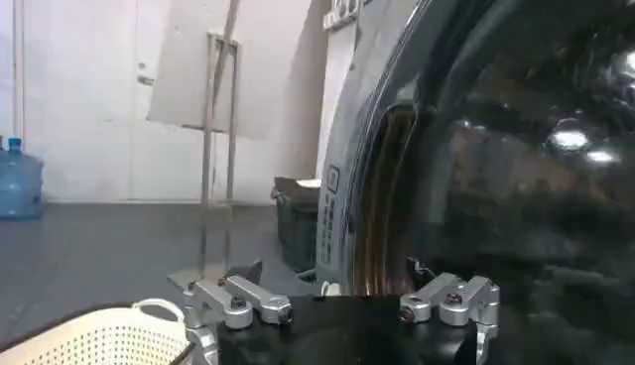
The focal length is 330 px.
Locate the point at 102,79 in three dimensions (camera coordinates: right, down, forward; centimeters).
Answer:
(-173.6, -86.6, 257.9)

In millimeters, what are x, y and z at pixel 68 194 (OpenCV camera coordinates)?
(-2010, 46, 2587)

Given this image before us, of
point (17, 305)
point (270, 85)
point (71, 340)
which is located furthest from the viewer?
point (270, 85)

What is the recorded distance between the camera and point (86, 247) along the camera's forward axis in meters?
1.689

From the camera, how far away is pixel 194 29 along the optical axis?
123.2 cm

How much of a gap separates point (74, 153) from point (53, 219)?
0.701 meters

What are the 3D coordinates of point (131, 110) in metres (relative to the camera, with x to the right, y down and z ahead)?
(-1.568, -0.647, 2.689)

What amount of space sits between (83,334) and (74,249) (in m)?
1.177

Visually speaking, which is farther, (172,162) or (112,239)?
(172,162)

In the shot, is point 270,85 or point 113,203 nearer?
point 270,85

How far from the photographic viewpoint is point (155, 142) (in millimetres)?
2790

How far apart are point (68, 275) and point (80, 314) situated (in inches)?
32.30

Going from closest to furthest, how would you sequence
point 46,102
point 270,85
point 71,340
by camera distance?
point 71,340
point 270,85
point 46,102

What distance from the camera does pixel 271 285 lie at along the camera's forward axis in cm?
151.5

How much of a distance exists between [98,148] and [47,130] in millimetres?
348

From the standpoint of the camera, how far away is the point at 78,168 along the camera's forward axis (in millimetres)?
2590

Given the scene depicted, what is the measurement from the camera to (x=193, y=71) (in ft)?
4.221

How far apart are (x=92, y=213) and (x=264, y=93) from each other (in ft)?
5.666

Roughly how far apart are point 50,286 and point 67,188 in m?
1.691

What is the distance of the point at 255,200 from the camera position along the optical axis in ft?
9.985

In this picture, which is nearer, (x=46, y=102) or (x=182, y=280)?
(x=182, y=280)

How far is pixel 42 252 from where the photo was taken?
154.6 cm

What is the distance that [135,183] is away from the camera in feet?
9.106
